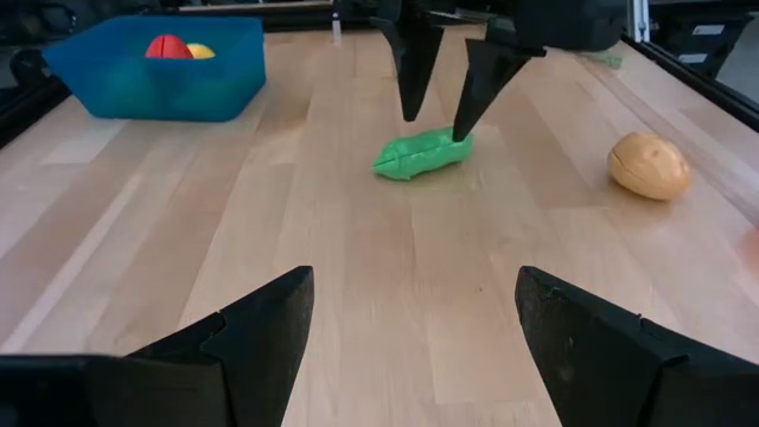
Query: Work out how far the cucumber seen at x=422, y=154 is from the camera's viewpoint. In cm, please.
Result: It's about 29.7 cm away.
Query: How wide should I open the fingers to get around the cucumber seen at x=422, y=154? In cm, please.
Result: 3.0 cm
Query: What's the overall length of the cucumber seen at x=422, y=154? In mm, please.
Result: Maybe 82 mm.
